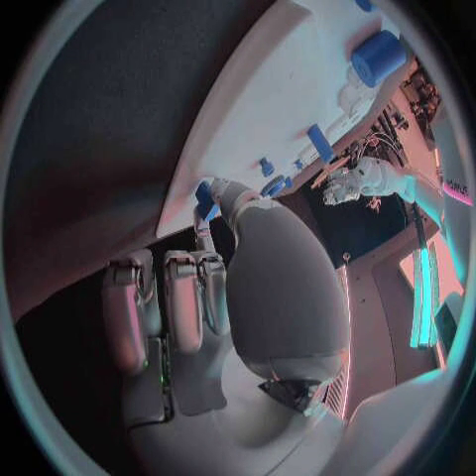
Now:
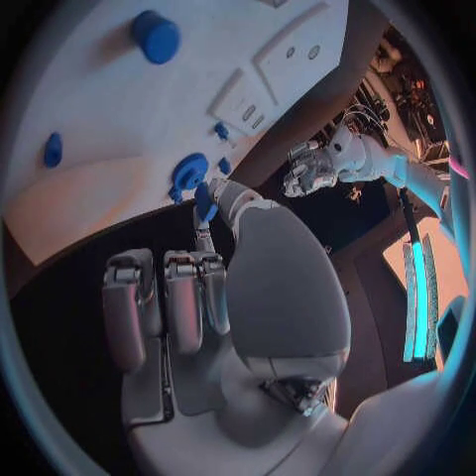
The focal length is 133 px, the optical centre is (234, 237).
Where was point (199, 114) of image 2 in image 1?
[295, 155]
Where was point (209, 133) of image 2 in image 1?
[292, 164]
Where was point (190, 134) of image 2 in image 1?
[286, 164]
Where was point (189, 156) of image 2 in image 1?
[278, 176]
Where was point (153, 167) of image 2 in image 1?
[263, 180]
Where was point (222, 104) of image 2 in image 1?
[307, 152]
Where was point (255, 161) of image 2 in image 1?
[300, 176]
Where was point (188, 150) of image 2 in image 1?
[279, 172]
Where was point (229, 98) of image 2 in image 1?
[311, 149]
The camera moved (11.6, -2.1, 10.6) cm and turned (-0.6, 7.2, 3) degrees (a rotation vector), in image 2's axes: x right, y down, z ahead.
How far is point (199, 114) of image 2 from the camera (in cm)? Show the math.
In image 1: (295, 155)
Lens distortion: too large to triangulate
Depth ≈ 12.0 cm
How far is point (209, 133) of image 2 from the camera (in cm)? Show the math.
In image 1: (292, 164)
Lens distortion: too large to triangulate
Depth ≈ 15.6 cm
